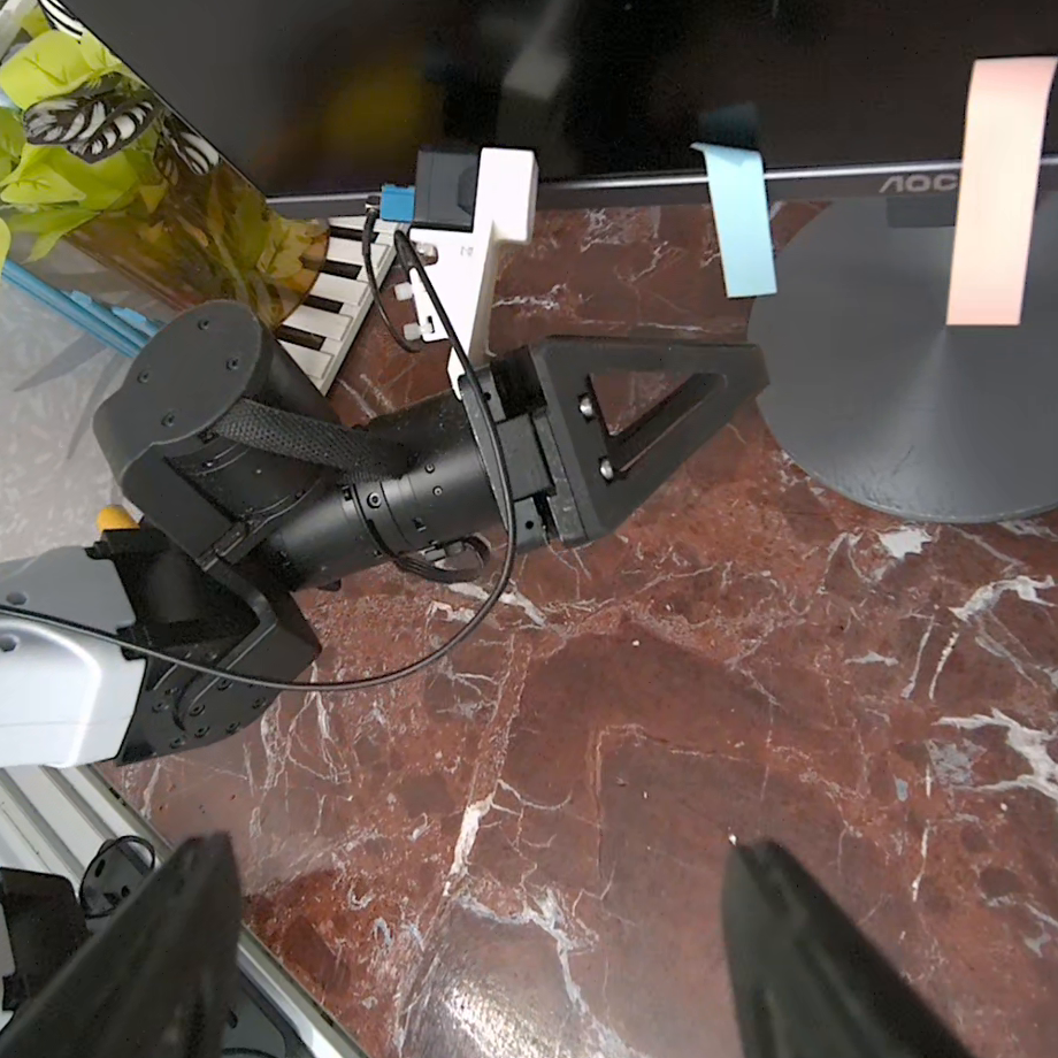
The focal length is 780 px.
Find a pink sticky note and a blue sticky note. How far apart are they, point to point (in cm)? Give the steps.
Pink sticky note: at (1009, 93), depth ~ 21.9 cm
Blue sticky note: at (733, 166), depth ~ 28.0 cm
Offset in the image plane ~ 5.8 cm
Depth offset = 28.0 - 21.9 = 6.1 cm
Total distance = sqrt(offset in the image plane**2 + depth offset**2) = sqrt(5.8**2 + 6.1**2) = 8.4 cm
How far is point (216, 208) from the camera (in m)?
0.61
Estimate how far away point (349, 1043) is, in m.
0.41
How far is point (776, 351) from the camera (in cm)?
43.9
